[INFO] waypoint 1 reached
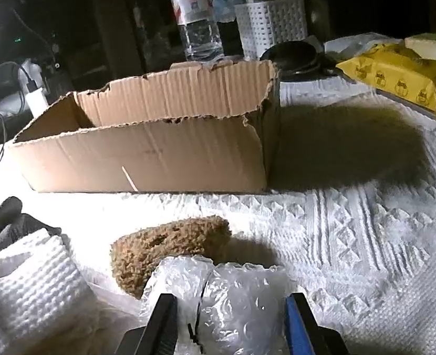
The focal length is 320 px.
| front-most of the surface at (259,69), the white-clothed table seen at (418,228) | the white-clothed table seen at (418,228) |
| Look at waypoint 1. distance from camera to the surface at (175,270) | 13.5 cm |
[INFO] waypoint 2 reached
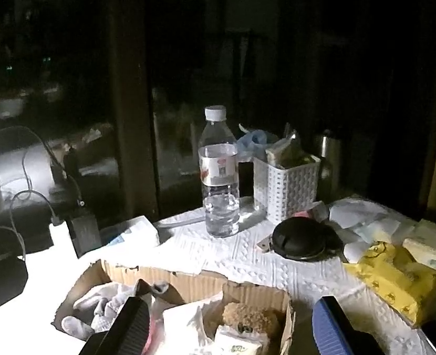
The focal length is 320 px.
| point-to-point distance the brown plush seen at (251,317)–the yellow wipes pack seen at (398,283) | 20.8 cm |
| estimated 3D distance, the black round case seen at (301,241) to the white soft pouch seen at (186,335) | 24.6 cm |
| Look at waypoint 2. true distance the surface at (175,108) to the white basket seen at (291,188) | 26.1 cm |
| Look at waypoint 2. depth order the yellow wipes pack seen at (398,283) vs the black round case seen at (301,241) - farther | the black round case |
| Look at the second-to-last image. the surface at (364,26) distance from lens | 63.7 cm |
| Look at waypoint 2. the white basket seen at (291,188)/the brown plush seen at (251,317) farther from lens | the white basket |
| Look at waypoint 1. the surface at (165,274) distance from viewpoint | 13.6 cm |
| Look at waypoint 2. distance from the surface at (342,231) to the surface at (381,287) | 15.7 cm |
